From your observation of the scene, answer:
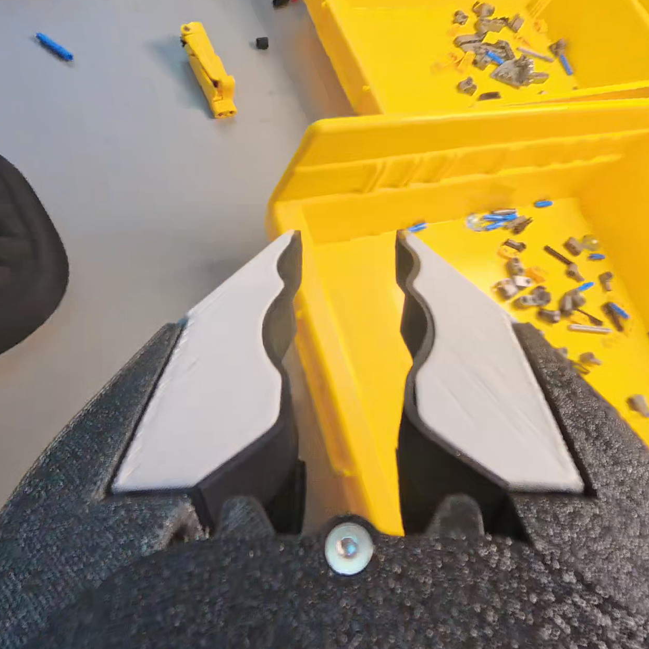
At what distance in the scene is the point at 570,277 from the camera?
310 mm

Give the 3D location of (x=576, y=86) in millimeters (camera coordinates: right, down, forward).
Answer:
(261, -246, 388)

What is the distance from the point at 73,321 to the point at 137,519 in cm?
19.6

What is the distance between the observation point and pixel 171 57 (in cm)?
28.5

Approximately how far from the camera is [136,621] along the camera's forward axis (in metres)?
0.051

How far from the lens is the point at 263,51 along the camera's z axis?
0.306m

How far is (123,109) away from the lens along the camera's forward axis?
26.6 centimetres

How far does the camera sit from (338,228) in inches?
10.10

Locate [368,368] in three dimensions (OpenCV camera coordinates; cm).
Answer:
(2.8, 2.4, 25.5)

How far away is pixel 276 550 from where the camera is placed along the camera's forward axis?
5.6 cm

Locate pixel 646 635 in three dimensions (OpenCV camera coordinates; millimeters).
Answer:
(35, 33, 47)

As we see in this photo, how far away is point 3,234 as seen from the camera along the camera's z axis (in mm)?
212

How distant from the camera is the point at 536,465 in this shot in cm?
6.6

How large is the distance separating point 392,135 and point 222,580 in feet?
0.619
